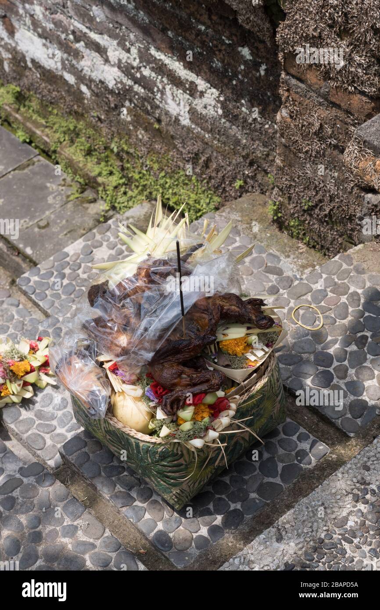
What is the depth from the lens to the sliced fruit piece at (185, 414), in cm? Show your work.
Edges: (177, 413), (193, 413)
True size across the line of sight ≈ 7.4 cm
Apparent size = 193 − 177 = 16 px
Focal length ≈ 690 px
Depth = focal length × true size ÷ apparent size = 690 × 7.4 ÷ 16 = 319.1 cm
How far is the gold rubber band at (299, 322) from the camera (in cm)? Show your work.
Edges: (291, 317), (322, 317)
True size across the line of sight ≈ 19.0 cm
Apparent size = 322 − 291 = 31 px
Depth = focal length × true size ÷ apparent size = 690 × 19.0 ÷ 31 = 422.9 cm
